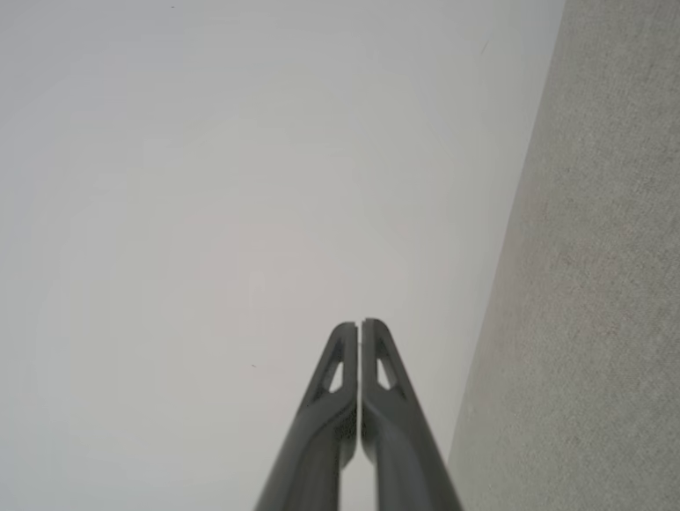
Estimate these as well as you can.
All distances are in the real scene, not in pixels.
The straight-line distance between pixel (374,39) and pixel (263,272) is 0.325 meters.
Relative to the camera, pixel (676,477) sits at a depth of 0.174 meters.
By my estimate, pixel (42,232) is 0.553 meters from the camera.
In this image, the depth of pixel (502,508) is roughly 0.367 meters.
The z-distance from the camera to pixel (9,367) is 0.648 meters.
